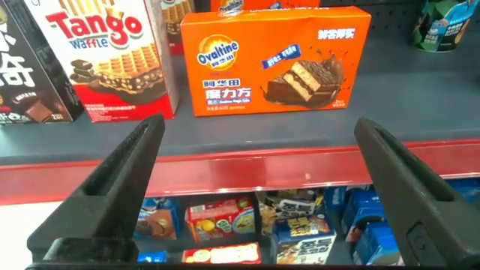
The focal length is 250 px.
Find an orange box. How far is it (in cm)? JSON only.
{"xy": [279, 67], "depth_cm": 23.1}
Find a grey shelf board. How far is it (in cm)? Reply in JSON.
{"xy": [417, 85], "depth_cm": 32.0}
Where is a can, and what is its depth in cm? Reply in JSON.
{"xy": [444, 19], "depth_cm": 38.4}
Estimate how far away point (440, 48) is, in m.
0.407
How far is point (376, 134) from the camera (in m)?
0.109
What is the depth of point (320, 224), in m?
0.418
